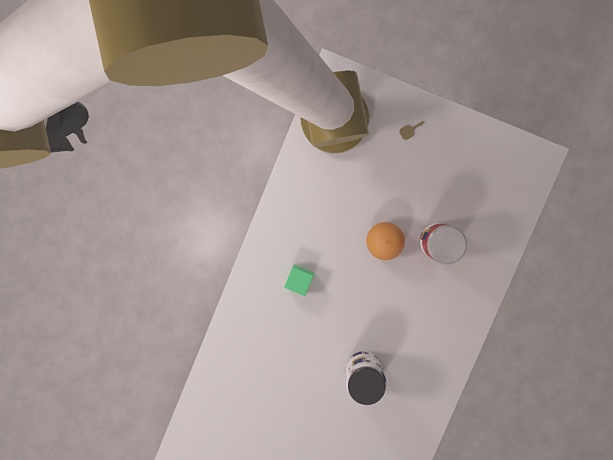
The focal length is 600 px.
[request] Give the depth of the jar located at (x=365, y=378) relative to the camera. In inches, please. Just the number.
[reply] 44.2
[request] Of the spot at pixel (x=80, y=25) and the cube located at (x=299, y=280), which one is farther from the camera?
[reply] cube located at (x=299, y=280)
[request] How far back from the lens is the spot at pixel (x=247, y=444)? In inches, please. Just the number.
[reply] 49.7
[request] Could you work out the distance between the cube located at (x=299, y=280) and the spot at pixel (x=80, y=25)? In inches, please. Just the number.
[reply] 33.5
